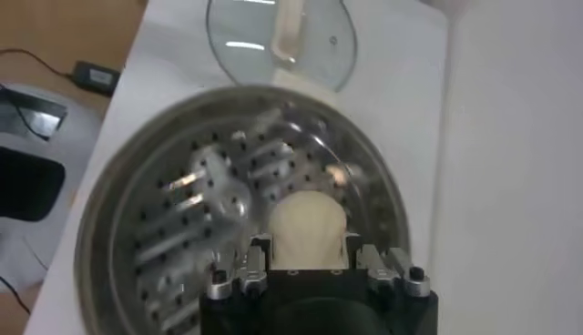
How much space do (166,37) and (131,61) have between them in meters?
0.070

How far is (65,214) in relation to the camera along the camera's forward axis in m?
0.814

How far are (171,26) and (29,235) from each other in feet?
2.317

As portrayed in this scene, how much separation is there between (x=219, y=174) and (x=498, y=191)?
41.5cm

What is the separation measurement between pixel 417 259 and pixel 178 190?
41.9 centimetres

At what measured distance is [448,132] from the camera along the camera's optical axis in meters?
0.584

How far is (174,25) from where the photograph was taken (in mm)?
506

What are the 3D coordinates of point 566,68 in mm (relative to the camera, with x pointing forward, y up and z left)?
(411, 139, -376)

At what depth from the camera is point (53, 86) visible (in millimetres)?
1059

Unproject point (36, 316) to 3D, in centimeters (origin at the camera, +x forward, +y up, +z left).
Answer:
(38.0, -18.9, 33.1)

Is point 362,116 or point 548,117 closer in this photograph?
point 548,117

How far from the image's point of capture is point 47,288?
15.32 inches

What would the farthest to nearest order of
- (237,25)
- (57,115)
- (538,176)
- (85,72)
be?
(85,72) > (57,115) > (237,25) > (538,176)

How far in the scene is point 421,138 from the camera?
22.44 inches

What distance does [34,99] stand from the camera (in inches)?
33.85

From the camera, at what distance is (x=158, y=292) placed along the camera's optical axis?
11.37 inches

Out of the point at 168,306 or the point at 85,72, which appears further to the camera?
the point at 85,72

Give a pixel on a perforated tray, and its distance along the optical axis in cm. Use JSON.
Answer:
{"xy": [174, 237], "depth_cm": 30.3}
